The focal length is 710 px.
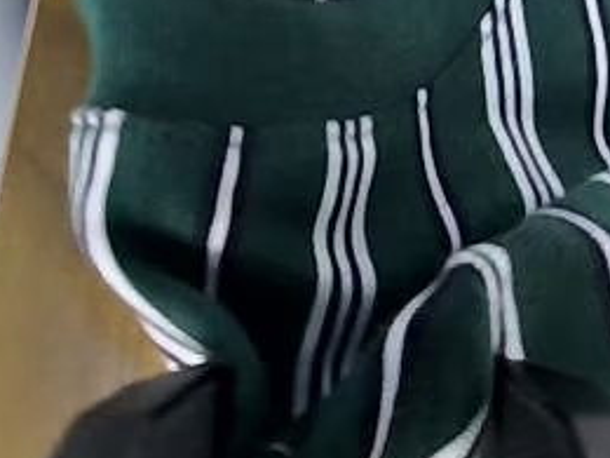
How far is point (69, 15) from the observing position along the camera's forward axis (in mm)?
119

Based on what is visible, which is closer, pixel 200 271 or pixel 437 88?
pixel 200 271

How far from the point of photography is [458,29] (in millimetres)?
153

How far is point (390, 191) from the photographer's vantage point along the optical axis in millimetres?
130

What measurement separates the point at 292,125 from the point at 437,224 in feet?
0.103

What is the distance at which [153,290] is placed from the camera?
103 millimetres

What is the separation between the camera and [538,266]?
11.7 centimetres

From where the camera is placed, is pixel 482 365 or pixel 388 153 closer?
pixel 482 365

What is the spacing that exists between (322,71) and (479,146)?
0.035 m

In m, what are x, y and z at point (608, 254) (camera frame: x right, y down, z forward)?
(0.052, 0.005, 0.123)

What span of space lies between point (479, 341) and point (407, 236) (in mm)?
30

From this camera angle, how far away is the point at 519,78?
152mm

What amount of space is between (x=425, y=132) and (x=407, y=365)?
0.056 metres

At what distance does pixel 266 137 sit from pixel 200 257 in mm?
25

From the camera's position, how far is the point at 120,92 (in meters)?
0.111

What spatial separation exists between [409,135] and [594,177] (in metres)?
0.038

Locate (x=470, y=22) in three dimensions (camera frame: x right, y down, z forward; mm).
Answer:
(34, -42, 155)

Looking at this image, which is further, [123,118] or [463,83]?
[463,83]

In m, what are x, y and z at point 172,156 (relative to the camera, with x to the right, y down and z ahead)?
(-0.020, -0.011, 0.111)

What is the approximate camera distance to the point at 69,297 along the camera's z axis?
10.3cm

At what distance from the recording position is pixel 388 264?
4.81 inches
